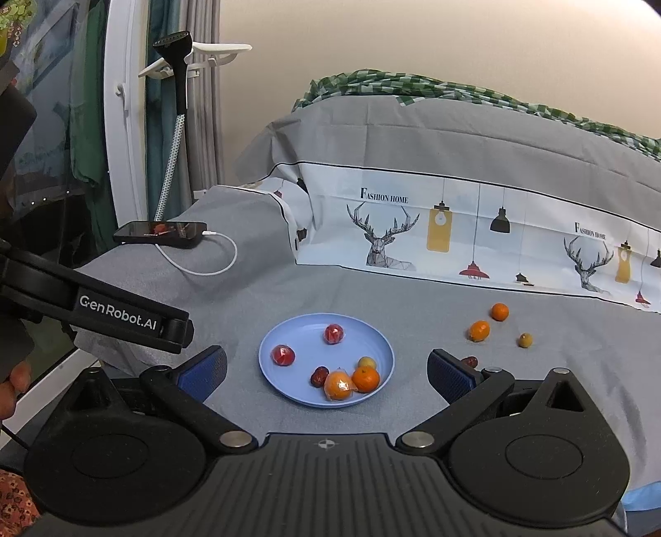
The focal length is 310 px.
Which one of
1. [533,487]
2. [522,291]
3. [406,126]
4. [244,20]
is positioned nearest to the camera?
[533,487]

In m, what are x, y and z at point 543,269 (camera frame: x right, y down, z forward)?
(0.581, -0.020, 0.686)

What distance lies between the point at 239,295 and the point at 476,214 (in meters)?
0.608

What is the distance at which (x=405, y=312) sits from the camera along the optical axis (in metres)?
0.584

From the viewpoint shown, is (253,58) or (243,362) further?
(253,58)

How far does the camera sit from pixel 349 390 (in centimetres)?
38.0

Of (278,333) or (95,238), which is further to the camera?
(95,238)

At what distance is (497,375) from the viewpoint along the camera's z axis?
8.3 centimetres

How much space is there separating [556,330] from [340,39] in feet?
3.416

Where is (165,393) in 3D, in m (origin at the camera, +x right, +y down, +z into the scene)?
(-0.044, 0.032, 0.072)

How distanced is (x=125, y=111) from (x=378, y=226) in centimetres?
101.7

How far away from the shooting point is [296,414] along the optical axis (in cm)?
37.0

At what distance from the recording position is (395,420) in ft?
1.191

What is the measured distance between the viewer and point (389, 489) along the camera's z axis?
43 mm

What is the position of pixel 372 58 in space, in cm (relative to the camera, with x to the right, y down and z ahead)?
(14.2, -70.3, 80.6)

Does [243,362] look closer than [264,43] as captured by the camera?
Yes

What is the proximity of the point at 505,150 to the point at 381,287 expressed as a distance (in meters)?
0.498

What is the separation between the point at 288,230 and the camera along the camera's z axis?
0.705 meters

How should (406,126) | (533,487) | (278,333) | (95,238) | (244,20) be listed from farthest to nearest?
(95,238) > (244,20) > (406,126) > (278,333) > (533,487)

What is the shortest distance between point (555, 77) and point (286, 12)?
0.943m

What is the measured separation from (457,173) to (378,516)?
0.819 m

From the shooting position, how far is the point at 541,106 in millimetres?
683

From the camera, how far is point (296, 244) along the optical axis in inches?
29.50
